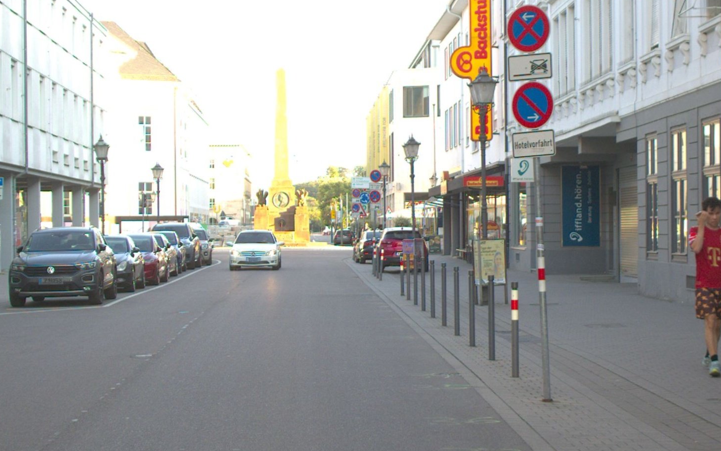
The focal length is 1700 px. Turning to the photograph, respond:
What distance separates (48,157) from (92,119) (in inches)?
517

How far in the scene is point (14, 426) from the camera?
42.8ft

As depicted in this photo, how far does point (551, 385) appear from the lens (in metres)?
16.5

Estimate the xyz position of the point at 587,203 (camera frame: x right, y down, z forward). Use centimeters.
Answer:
(682, -65, 5106)

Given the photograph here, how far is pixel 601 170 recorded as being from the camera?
5106 cm

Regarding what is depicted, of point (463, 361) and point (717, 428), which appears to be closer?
point (717, 428)

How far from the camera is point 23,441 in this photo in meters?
12.1

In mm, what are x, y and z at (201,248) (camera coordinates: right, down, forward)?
(-5815, 851, 62194)

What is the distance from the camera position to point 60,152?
66483 mm

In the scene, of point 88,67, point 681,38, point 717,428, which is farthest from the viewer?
point 88,67

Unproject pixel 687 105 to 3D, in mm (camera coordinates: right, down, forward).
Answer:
(6154, -2240, 32055)

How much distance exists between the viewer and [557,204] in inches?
2008

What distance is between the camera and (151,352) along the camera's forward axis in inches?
786

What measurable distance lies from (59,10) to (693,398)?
54772mm

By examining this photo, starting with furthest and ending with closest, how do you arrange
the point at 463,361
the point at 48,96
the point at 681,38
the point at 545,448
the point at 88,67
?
the point at 88,67
the point at 48,96
the point at 681,38
the point at 463,361
the point at 545,448

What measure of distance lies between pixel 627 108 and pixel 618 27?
7.59ft

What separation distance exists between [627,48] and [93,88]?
40.6 m

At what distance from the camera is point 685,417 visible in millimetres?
14117

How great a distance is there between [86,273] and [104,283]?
408 mm

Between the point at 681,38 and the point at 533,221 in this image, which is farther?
the point at 533,221

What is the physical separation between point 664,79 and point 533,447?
77.3 feet

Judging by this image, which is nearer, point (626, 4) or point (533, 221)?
point (626, 4)

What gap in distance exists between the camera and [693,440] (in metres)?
12.7
